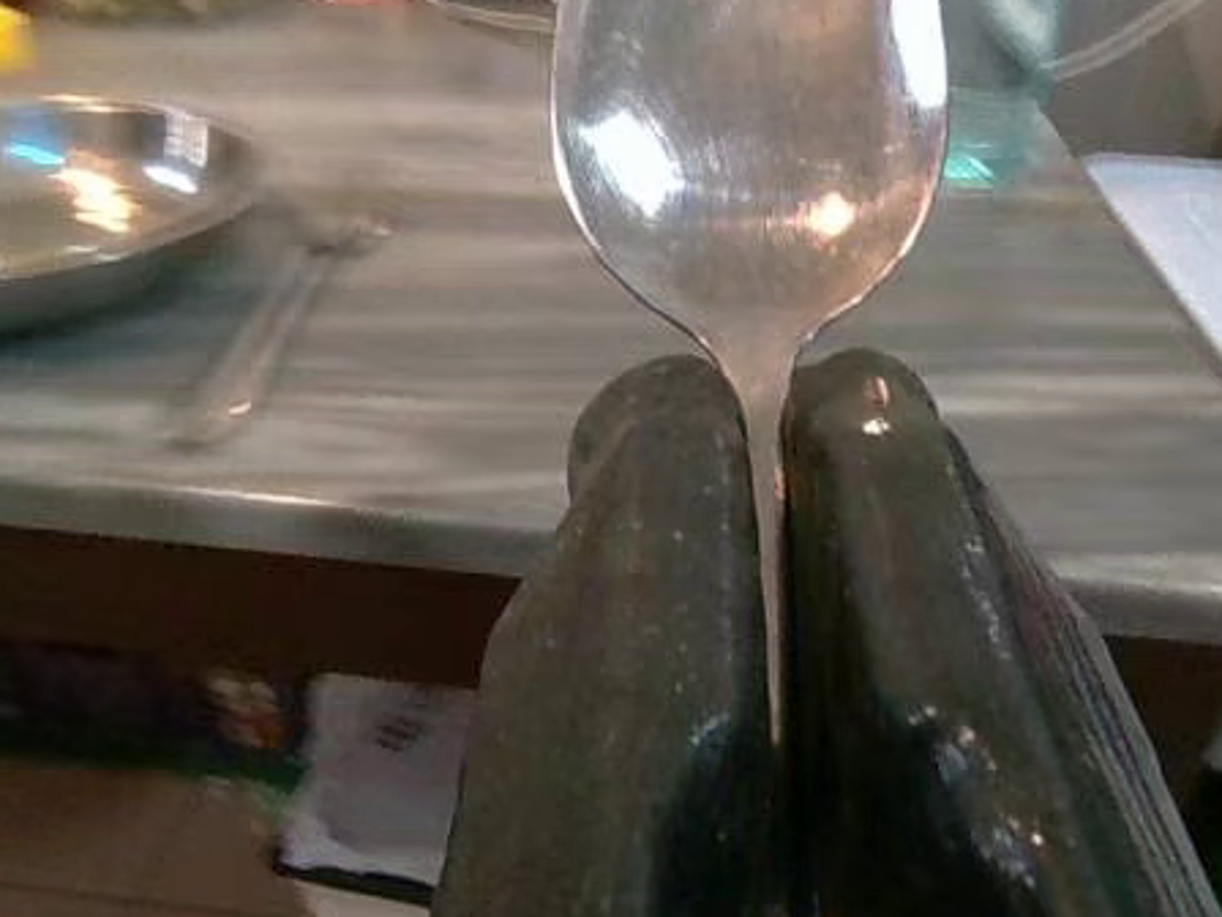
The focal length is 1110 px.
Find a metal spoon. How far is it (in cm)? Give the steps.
Pixel: (754, 50)
Edges: (582, 237), (917, 237)
Span in the image = 917 − 582 = 335 px
Real span ≈ 3.5 cm
Distance = focal length × real span ÷ span in the image = 1110 × 3.5 ÷ 335 = 11.6 cm
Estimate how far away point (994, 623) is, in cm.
6.1
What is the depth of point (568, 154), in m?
0.12
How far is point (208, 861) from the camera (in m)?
0.92
